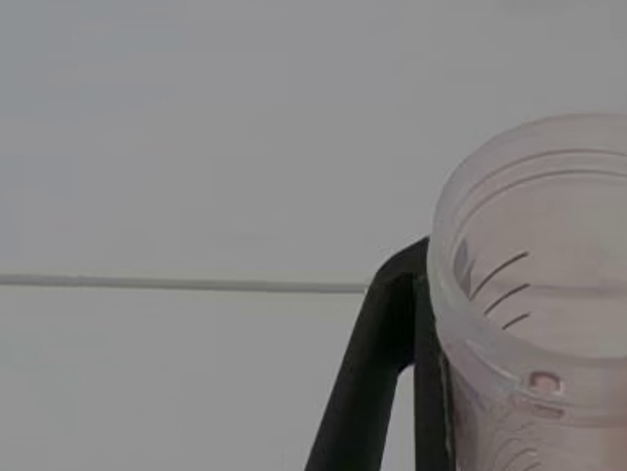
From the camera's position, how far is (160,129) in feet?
1.509

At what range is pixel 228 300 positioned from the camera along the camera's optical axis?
0.406 meters

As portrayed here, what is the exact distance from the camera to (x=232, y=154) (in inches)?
17.58

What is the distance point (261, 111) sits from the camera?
18.12 inches

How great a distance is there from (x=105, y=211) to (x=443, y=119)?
0.142 metres

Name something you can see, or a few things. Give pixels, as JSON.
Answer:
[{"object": "clear test tube", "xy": [577, 437]}]

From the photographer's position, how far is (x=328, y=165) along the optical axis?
43.7cm

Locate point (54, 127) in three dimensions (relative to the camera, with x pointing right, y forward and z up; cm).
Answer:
(-10.5, 46.7, 4.4)

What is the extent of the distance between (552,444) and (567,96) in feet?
1.188

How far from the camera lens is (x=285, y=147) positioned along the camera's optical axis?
44.6cm

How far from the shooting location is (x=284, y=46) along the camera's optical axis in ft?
1.584

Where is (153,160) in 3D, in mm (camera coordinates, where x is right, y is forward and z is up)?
(-63, 450, 30)

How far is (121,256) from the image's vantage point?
1.380 ft
